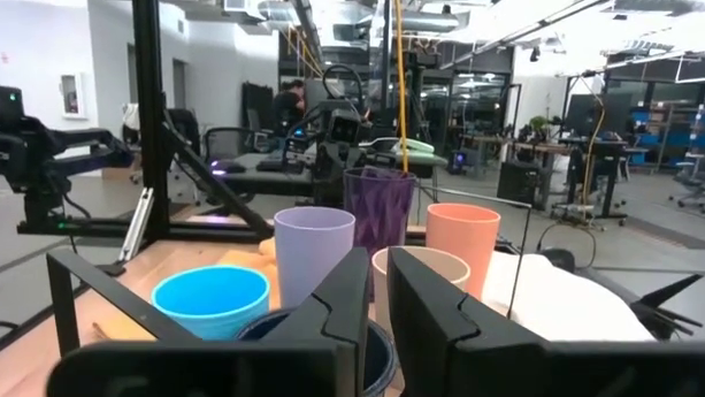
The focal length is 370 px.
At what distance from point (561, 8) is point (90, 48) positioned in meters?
5.41

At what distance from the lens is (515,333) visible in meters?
0.06

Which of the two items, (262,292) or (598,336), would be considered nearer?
(262,292)

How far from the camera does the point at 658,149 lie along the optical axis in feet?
16.33

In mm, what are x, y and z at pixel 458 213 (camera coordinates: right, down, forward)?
(120, 17, 423)

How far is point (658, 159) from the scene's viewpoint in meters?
4.99

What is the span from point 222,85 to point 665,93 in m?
5.85

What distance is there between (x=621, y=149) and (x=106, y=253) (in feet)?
14.33

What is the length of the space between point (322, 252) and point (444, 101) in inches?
210.53

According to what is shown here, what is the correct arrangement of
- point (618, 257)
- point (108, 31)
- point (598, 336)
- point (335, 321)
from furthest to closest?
point (108, 31) > point (618, 257) > point (598, 336) > point (335, 321)

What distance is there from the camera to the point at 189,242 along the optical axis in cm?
76.4

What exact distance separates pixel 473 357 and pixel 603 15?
6.05 m

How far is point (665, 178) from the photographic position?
4986mm

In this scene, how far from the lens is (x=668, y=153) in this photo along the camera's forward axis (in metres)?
4.93

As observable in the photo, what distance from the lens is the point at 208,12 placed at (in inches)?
184.58

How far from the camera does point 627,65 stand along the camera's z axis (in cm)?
483.5

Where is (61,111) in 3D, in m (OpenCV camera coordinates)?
(-3.129, -0.940, 3.895)

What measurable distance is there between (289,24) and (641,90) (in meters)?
4.72

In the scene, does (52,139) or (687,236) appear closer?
(52,139)

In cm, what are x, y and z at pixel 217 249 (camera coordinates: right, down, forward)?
(-27.0, 10.2, 74.0)

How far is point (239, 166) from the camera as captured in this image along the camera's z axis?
1.23 m

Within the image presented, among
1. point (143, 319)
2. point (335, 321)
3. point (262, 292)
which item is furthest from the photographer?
point (262, 292)

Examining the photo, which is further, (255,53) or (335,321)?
(255,53)
